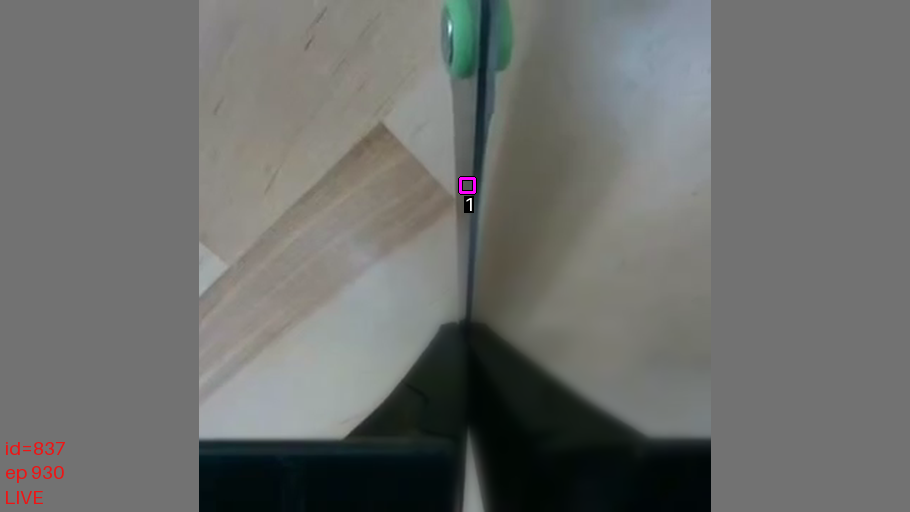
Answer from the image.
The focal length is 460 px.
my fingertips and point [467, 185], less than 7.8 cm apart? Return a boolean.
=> True
